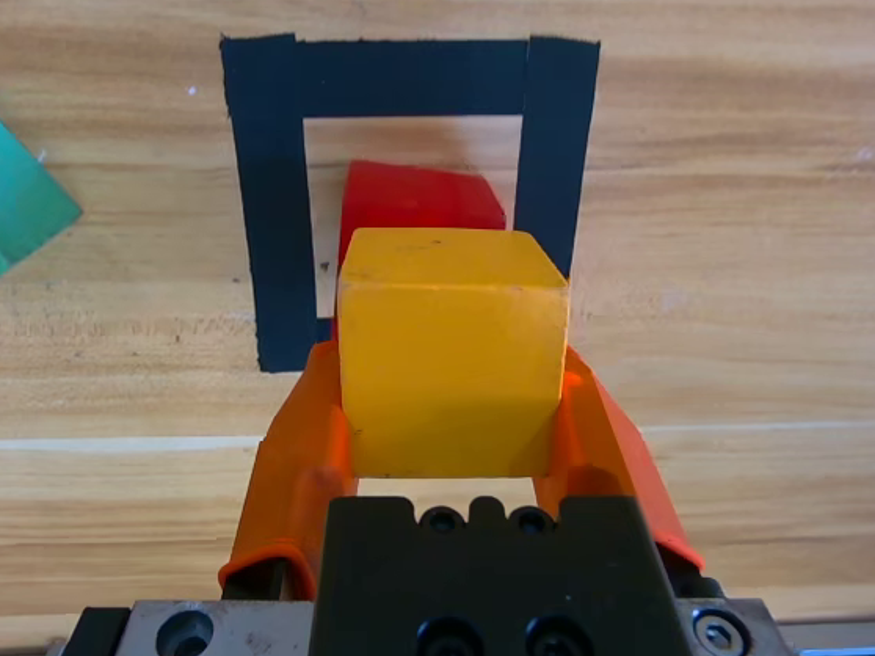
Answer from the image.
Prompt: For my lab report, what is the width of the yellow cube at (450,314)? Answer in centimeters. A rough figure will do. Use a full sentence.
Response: The yellow cube at (450,314) is approximately 4 centimeters in width.

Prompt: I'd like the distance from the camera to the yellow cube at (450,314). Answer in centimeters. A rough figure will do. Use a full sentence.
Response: In this image, the depth of the yellow cube at (450,314) is roughly 11 centimeters.

